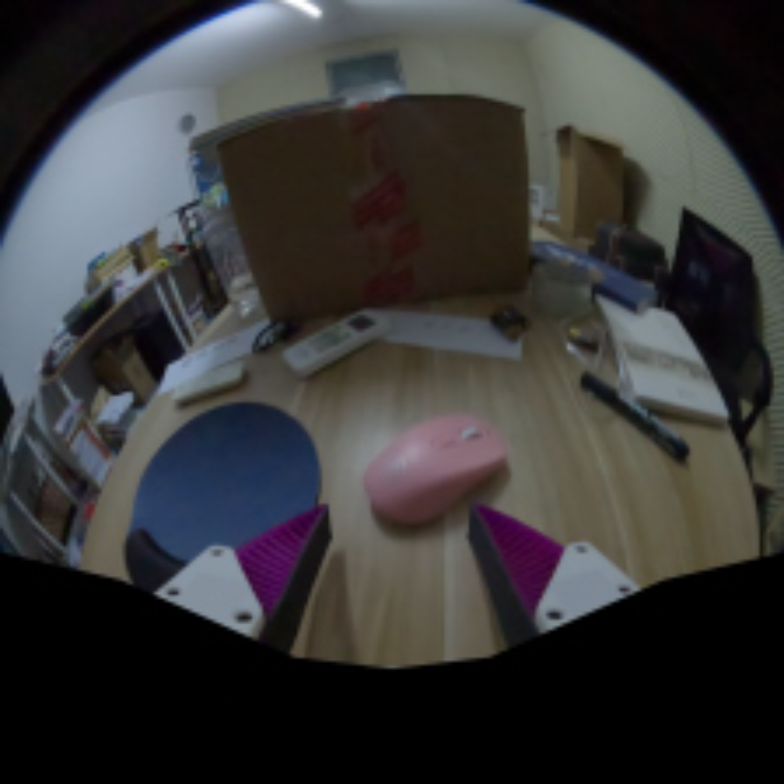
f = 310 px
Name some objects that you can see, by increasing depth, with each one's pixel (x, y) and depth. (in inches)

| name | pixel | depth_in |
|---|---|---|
| pink computer mouse | [432, 463] | 7.9 |
| dark blue mouse pad | [232, 474] | 9.8 |
| cardboard box | [407, 197] | 13.1 |
| white remote control | [229, 376] | 13.8 |
| clear plastic container | [561, 288] | 13.9 |
| white paper sheet | [456, 334] | 14.5 |
| white remote control | [358, 330] | 14.6 |
| clear plastic container | [222, 239] | 16.5 |
| white paper sheet | [239, 344] | 17.2 |

